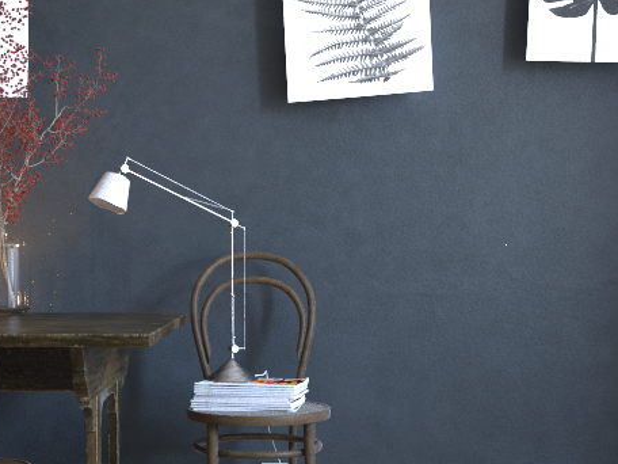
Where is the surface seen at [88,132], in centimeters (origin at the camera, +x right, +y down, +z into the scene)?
(-73, -33, 401)

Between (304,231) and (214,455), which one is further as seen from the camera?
(304,231)

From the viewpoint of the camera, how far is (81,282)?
3995 mm

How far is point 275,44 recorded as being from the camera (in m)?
4.03

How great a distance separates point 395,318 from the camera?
13.2 ft

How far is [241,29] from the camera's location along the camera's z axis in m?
4.03

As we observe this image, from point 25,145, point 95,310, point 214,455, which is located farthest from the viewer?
point 95,310

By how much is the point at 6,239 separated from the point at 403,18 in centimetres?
144

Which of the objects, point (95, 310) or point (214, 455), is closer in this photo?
point (214, 455)

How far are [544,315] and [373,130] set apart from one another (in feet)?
2.73

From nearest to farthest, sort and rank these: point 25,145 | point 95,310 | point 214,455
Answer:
point 214,455 → point 25,145 → point 95,310

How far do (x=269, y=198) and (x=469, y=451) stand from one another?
3.53 feet

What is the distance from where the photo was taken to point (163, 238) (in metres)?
4.01

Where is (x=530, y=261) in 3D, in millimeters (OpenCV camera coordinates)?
(730, 99, 4027)

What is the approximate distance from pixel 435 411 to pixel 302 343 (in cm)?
54

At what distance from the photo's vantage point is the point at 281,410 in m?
3.50

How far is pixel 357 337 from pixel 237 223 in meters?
0.63

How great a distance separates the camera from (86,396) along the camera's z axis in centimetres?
295

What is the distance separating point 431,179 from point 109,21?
119 centimetres

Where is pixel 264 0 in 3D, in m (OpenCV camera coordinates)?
(-0.15, -0.75, 4.03)

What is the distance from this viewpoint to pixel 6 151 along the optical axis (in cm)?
375

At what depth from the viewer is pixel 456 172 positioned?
4.03 m

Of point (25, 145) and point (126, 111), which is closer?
point (25, 145)
